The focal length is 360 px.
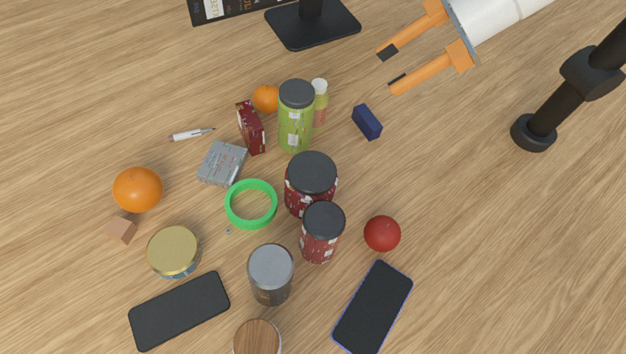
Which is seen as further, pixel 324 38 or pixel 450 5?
pixel 324 38

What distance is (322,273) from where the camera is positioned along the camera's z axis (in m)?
0.620

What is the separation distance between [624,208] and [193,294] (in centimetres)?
84.6

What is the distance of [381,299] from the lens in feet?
1.964

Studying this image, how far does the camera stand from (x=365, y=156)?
75.1cm

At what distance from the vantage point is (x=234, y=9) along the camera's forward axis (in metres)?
0.806

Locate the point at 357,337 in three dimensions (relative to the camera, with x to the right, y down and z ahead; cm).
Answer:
(6.9, 25.0, 56.6)

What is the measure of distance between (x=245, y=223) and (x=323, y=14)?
0.625 meters

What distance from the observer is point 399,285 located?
612 millimetres

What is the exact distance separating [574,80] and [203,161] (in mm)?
688

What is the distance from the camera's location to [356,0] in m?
1.020

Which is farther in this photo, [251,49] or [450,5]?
[251,49]

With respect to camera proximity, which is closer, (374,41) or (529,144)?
(529,144)

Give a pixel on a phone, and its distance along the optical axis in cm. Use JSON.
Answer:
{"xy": [372, 310], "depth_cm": 58.9}

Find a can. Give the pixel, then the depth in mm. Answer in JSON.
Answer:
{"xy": [270, 273], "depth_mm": 492}

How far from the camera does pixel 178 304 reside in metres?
0.570

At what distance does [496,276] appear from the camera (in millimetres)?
643

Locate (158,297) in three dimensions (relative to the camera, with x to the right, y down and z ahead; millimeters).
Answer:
(-243, 190, 572)

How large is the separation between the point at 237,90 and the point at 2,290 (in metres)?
0.546

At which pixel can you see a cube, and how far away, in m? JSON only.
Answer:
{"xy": [120, 230], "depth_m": 0.597}
